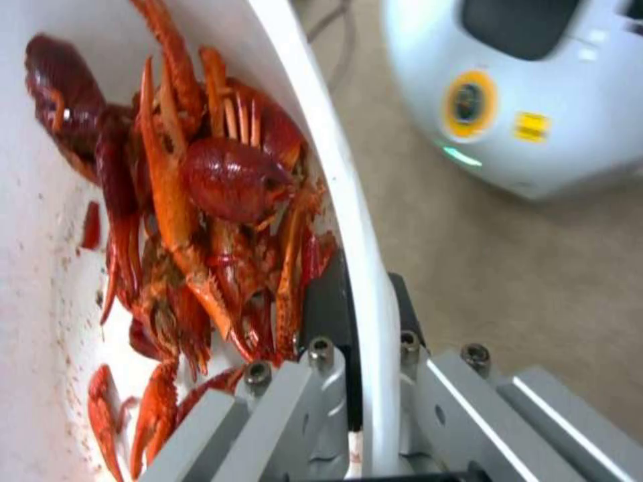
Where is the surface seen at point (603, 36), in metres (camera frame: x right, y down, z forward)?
(0.362, -0.201, 0.417)

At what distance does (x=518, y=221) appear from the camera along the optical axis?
70.6 centimetres

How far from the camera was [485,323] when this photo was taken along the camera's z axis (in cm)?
75.2

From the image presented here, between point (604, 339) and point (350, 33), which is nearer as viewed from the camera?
point (604, 339)

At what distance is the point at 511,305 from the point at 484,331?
73mm

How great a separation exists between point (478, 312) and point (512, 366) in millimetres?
108

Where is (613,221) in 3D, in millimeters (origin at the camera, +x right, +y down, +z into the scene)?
(552, -33, 615)

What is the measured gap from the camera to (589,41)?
0.426 metres

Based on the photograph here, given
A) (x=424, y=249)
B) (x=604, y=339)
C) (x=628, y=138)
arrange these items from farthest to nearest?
(x=424, y=249), (x=604, y=339), (x=628, y=138)

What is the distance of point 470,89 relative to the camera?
0.518 metres

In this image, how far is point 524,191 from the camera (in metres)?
0.579

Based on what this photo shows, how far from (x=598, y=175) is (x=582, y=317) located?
262 millimetres

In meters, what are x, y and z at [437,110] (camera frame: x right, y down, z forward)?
(0.202, -0.175, 0.564)

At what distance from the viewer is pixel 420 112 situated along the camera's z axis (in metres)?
0.591

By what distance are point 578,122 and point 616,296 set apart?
0.322 metres

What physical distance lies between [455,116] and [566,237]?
327mm

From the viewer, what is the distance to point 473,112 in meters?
0.527

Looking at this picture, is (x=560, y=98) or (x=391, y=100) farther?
(x=391, y=100)

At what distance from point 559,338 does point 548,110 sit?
1.271 feet

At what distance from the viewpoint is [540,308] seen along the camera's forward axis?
2.263ft

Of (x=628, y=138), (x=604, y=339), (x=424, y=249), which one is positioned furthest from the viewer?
(x=424, y=249)

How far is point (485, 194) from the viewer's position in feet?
2.432

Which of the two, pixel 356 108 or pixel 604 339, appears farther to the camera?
pixel 356 108
